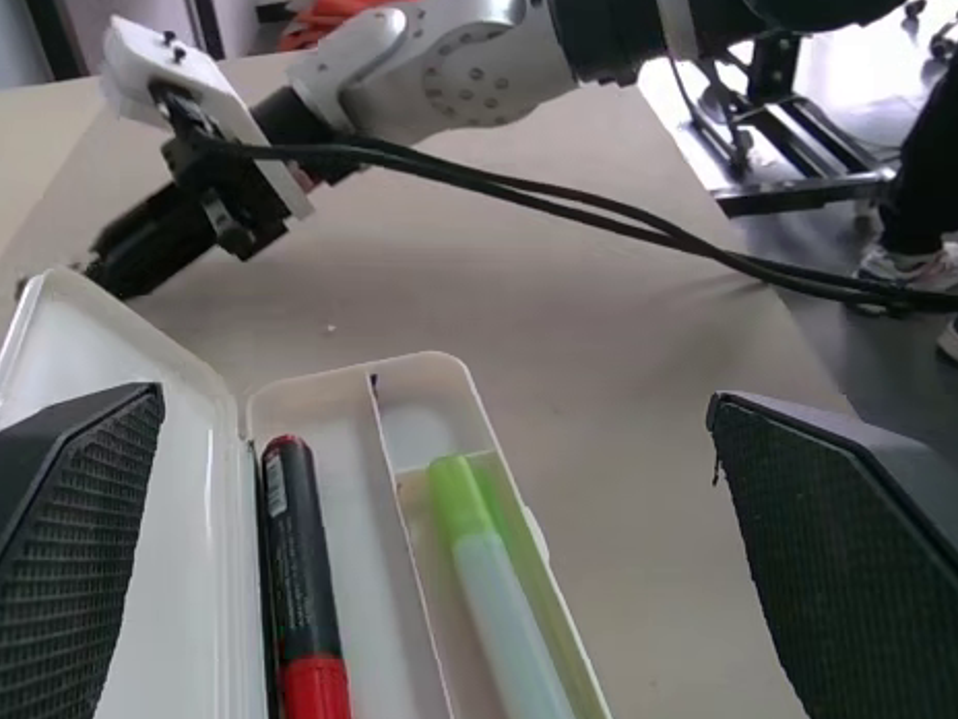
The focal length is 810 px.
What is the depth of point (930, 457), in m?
0.072
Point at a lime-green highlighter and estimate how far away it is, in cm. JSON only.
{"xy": [506, 643], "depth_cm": 23.4}
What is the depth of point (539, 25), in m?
0.318
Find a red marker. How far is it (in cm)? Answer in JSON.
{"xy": [308, 643], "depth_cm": 22.9}
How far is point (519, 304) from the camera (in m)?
0.364
